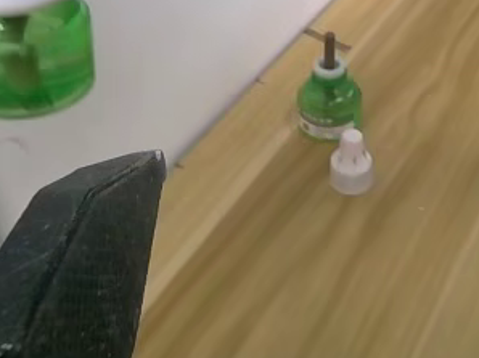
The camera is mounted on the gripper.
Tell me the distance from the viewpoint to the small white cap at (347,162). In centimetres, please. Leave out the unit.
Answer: 39.2
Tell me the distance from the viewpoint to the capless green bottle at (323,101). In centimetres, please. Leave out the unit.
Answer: 42.2
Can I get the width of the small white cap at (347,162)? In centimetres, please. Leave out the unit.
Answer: 2.6
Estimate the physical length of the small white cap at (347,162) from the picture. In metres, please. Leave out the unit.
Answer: 0.042
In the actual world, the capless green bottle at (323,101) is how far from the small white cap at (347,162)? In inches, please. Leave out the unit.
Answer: 2.0
